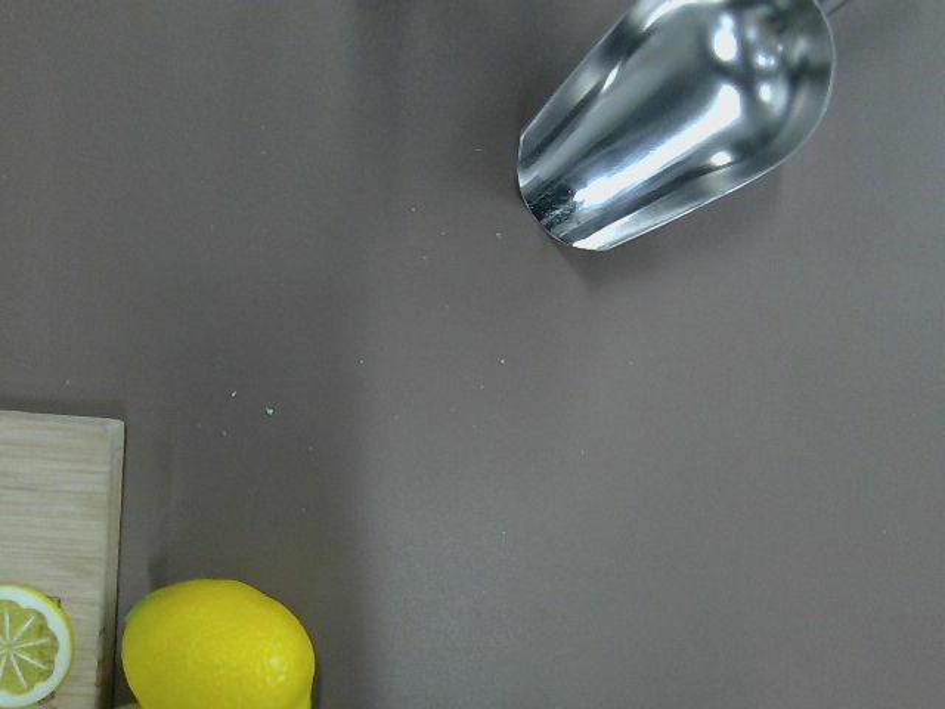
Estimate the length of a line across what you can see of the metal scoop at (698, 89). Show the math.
True size ≈ 15.0 cm
Endpoints: (518, 176), (829, 27)
Size in the image = √((829 − 518)² + (176 − 27)²) = 345 px
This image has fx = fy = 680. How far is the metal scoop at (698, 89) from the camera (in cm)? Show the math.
Distance from the camera = focal length × true size / size in the image = 680 × 15.0 / 345 = 29.6 cm
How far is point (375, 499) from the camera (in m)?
0.346
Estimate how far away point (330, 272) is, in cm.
34.0
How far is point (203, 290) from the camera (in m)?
0.339
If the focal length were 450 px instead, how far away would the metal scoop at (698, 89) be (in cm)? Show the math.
Distance from the camera = focal length × true size / size in the image = 450 × 15.0 / 345 = 19.6 cm
